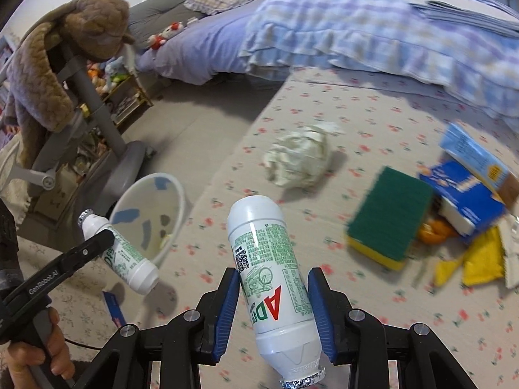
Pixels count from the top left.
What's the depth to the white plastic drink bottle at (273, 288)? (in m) 0.10
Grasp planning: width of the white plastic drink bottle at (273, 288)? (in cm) 3
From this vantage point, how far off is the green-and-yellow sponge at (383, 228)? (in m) 0.17
